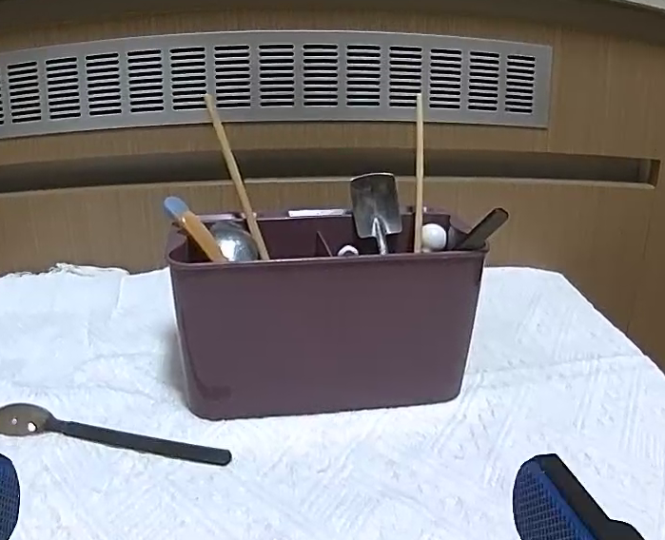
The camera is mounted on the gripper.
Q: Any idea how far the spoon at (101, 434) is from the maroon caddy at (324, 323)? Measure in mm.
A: 153mm
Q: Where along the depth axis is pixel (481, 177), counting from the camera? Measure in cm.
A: 56.0cm
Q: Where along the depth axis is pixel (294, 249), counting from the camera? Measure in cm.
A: 39.6cm
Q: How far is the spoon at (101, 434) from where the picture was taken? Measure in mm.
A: 329mm
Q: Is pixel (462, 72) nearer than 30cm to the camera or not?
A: no
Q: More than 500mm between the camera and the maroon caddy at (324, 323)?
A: no
